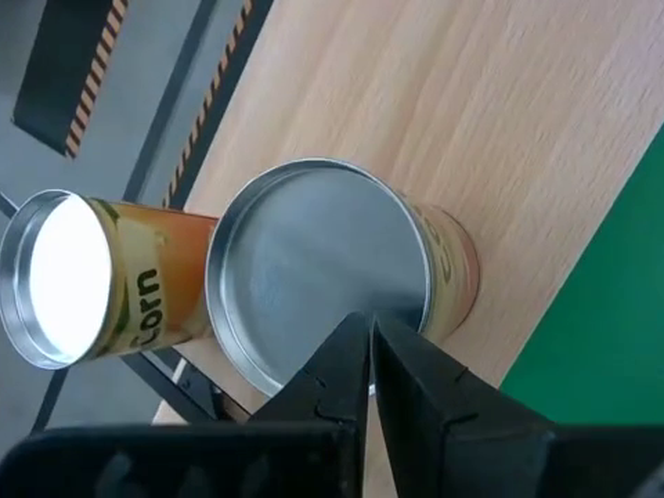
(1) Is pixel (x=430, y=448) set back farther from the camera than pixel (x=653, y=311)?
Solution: No
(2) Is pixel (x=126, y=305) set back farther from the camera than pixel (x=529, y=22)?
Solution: No
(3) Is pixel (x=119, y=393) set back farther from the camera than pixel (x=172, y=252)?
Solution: Yes
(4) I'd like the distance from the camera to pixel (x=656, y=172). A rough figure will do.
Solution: 172 millimetres
